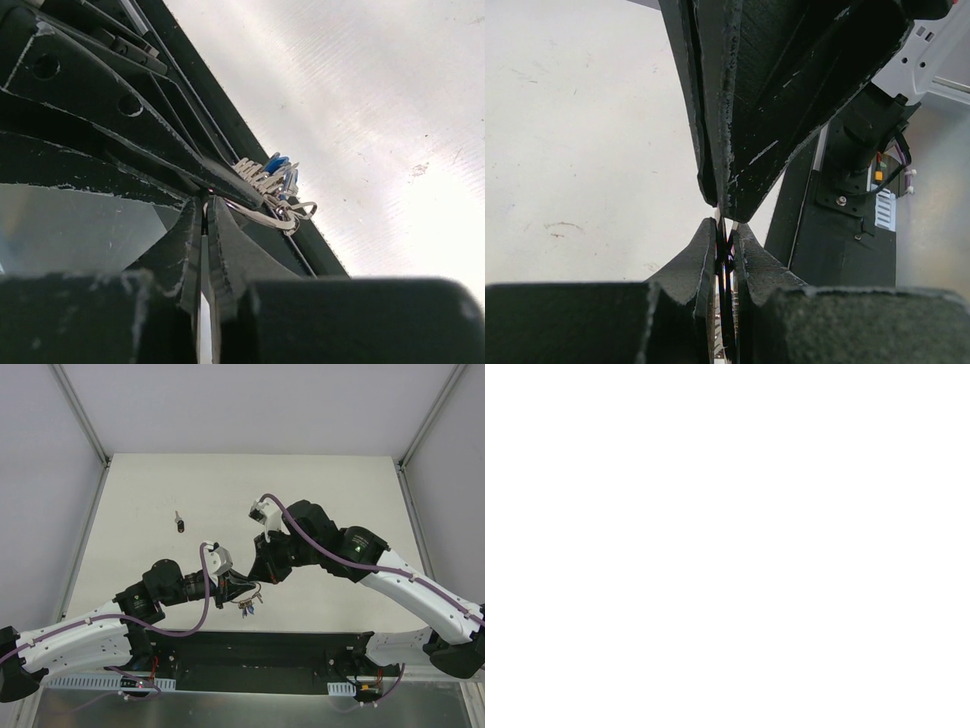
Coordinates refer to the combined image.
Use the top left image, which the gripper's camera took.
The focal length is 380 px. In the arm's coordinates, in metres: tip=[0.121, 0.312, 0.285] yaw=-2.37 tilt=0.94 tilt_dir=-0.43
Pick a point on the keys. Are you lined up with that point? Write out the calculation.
Keys: at (265, 179)
Spot straight below the gripper: (284, 180)
Error right in the picture ≈ -0.011 m
Error up in the picture ≈ 0.001 m
Picture right, in the arm's axes = (cos(yaw), sin(yaw)) = (cos(-2.37), sin(-2.37)) = (-0.717, -0.697)
Picture up, in the arm's axes = (-sin(yaw), cos(yaw)) = (0.697, -0.717)
Move = error right * picture right + error up * picture up = -0.011 * (-0.717, -0.697) + 0.001 * (0.697, -0.717) = (0.009, 0.007) m
Goal = tip + move = (0.121, 0.312) + (0.009, 0.007) = (0.130, 0.319) m
Distance to move = sqrt(0.009^2 + 0.007^2) = 0.011 m
Lined up (within 0.02 m)? 0.011 < 0.02, so yes
